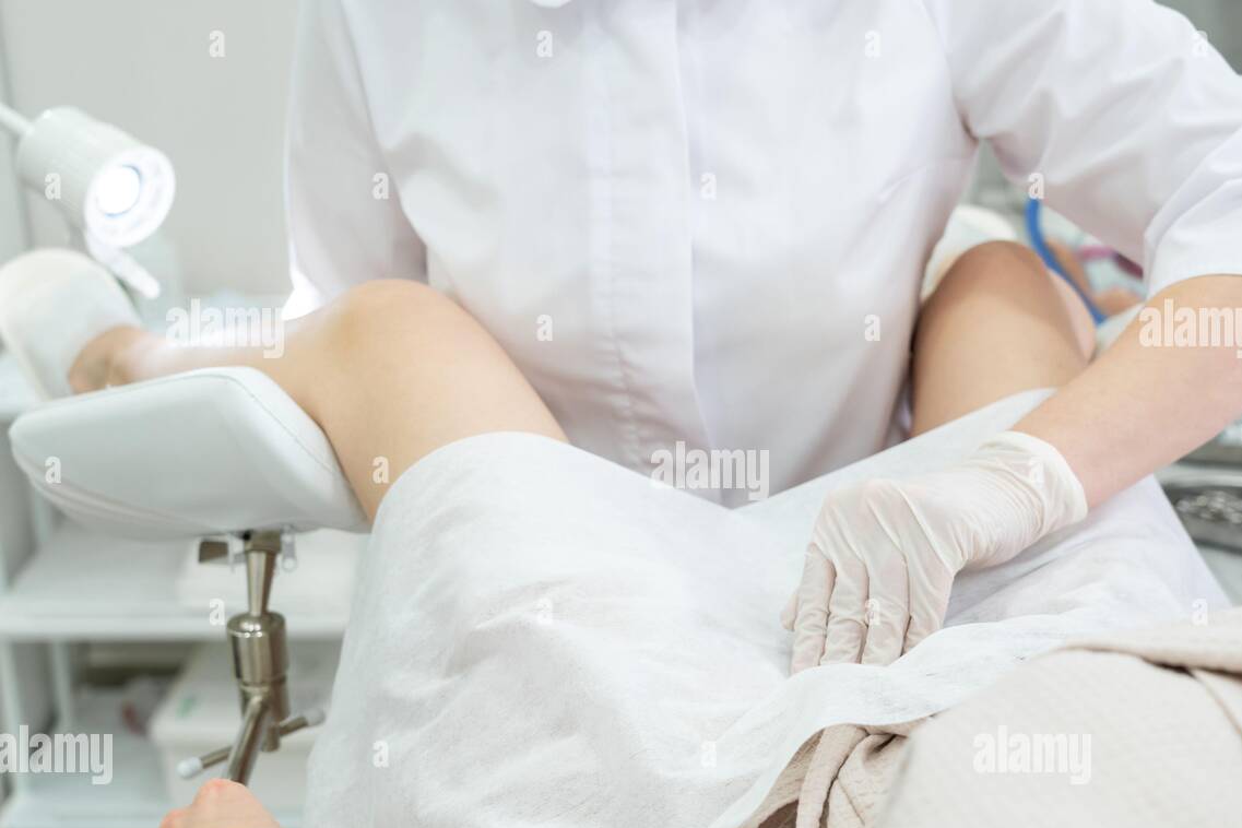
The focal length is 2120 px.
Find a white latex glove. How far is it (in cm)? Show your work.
Location: (922, 545)
Edge pixels: (794, 630), (1061, 458)
Span in pixels = √((1061 - 794)² + (630 - 458)²) = 318 px
Real span ≈ 22.8 cm
Depth = focal length × real span / span in pixels = 2120 × 22.8 / 318 = 152.0 cm
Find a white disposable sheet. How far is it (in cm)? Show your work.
Location: (633, 676)
Edge pixels: (312, 769), (1172, 513)
Span in pixels = √((1172 - 312)² + (769 - 513)²) = 897 px
Real span ≈ 61.0 cm
Depth = focal length × real span / span in pixels = 2120 × 61.0 / 897 = 144.2 cm
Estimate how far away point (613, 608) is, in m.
1.441
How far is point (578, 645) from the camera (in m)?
1.401
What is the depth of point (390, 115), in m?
1.771
